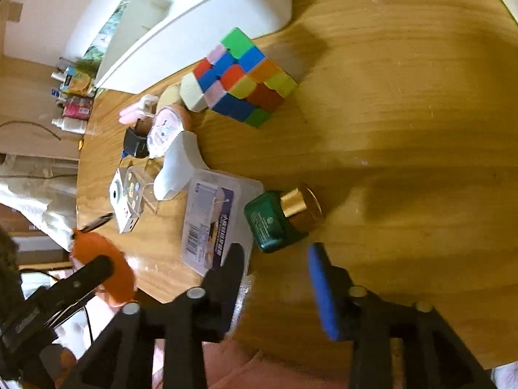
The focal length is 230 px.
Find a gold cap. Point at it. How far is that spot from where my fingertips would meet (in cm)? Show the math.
Where the fingertips would meet: pixel (279, 253), depth ≈ 12.9 cm
Gold cap: pixel (301, 207), depth ≈ 14.4 cm
Forward = object depth - fingertip depth = 14.4 - 12.9 = 1.5 cm
Right of the fingertips ≈ 1.4 cm
Down from the fingertips ≈ -2.6 cm
Distance = sqrt(forward^2 + right^2 + down^2) = sqrt(1.5^2 + 1.4^2 + (-2.6)^2) = 3.3 cm
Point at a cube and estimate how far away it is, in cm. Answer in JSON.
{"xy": [236, 41], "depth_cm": 14.9}
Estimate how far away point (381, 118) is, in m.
0.153
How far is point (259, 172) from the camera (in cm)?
19.9
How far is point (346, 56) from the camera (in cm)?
16.4
